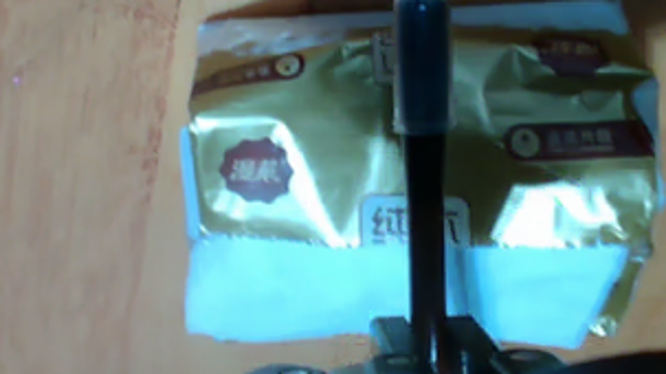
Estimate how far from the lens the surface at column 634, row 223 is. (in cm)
About 25.5 cm from the camera.

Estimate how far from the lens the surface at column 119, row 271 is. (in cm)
About 35.7 cm from the camera.

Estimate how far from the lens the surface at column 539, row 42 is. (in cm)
About 25.4 cm from the camera.

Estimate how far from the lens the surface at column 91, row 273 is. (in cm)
About 35.8 cm from the camera.

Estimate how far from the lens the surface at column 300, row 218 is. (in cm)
About 26.5 cm from the camera.

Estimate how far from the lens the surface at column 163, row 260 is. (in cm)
About 35.3 cm from the camera.

